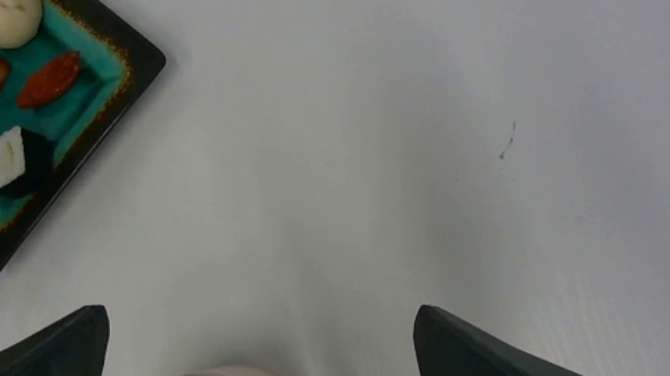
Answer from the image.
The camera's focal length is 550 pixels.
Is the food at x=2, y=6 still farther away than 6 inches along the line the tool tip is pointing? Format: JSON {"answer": true}
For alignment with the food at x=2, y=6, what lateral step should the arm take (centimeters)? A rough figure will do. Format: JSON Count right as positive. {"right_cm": -19}
